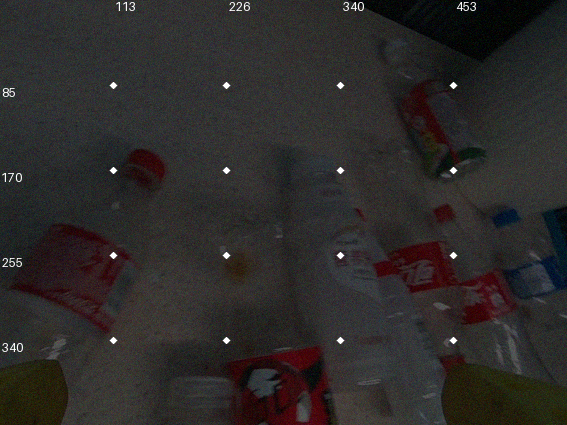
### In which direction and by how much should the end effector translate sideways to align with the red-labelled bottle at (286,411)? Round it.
2 centimeters to the right.

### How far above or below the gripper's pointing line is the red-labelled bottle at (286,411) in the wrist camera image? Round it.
13 centimeters down.

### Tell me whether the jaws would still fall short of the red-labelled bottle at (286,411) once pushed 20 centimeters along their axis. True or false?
False.

